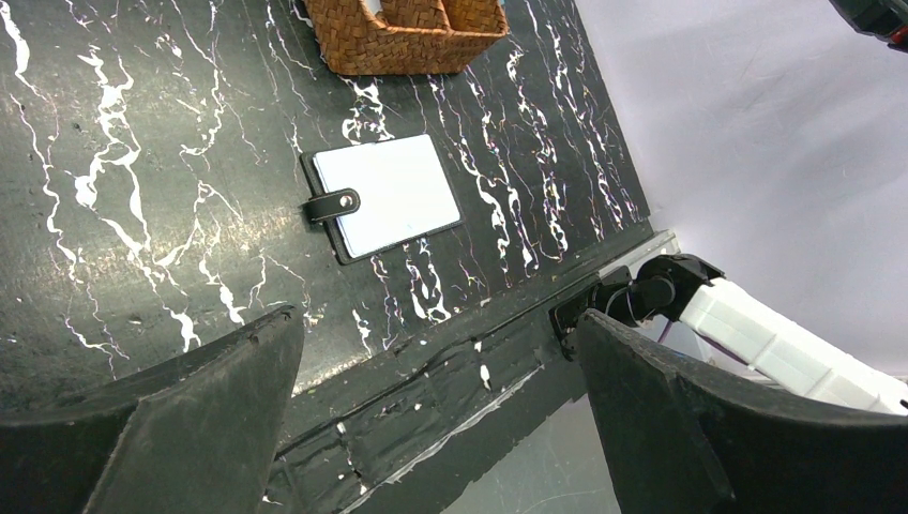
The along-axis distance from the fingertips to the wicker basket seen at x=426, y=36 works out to 34.9 cm.
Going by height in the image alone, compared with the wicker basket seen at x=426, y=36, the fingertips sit lower.
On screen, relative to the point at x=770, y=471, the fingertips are higher.
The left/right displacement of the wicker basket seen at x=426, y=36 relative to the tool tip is 1.5 cm to the left.
